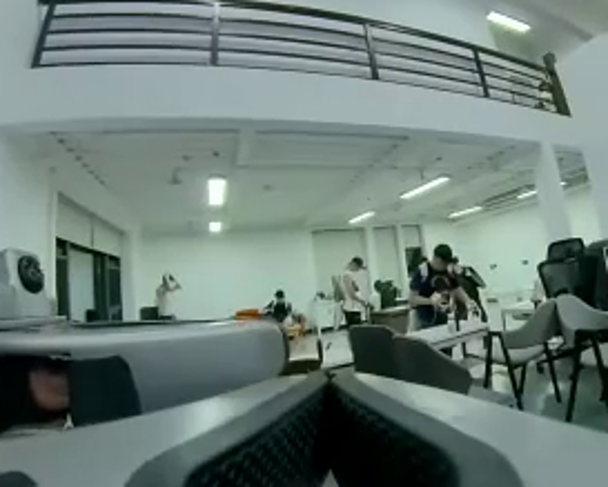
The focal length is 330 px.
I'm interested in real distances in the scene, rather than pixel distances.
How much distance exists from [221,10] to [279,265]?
187.00 inches

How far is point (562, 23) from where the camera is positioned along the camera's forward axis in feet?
14.011

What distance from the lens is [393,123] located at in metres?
2.852

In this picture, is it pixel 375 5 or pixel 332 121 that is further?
pixel 375 5

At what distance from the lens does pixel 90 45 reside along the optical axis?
2.359 m

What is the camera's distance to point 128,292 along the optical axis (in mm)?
5776

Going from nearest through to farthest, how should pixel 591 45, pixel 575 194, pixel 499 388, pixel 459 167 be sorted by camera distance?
pixel 499 388
pixel 591 45
pixel 459 167
pixel 575 194

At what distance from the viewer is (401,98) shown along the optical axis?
2886 mm

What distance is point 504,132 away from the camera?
322.4cm

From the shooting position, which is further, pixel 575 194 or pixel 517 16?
pixel 575 194

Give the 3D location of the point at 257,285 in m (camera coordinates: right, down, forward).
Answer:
(-0.907, 0.827, 6.495)

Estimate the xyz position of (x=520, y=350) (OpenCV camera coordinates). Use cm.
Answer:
(147.7, 77.6, 202.9)

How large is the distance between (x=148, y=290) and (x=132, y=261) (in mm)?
605

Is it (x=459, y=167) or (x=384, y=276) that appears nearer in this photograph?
(x=459, y=167)

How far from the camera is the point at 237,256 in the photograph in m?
6.455

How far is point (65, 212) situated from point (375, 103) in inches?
158.53

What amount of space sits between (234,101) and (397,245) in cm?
447.9

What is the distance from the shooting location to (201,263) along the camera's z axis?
626.8 cm

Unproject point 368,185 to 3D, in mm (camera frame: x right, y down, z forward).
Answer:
(1040, -927, 5245)

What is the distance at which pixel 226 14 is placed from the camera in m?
2.767

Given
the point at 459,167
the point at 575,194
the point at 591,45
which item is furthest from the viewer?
the point at 575,194

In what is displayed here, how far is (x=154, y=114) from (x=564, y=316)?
3.199 m

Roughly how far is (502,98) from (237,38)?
132.70 inches
